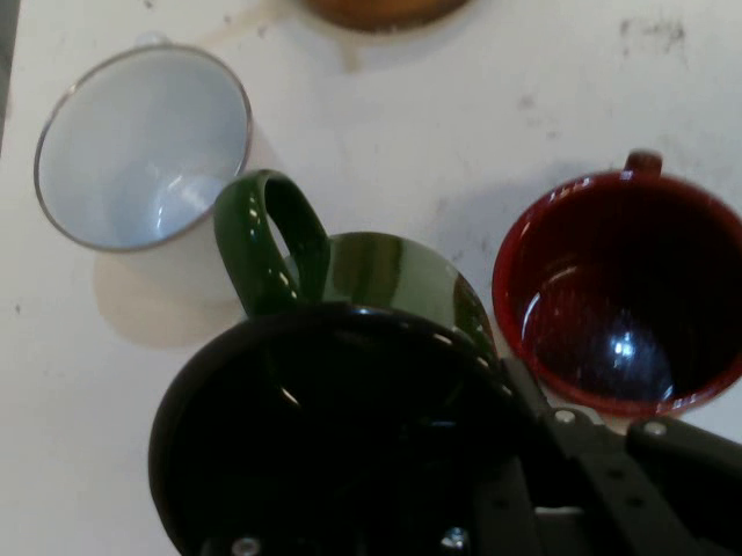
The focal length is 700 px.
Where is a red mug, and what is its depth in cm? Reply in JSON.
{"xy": [617, 283], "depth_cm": 35.2}
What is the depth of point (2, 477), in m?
0.395
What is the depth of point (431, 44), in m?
0.429
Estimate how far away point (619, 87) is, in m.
0.389
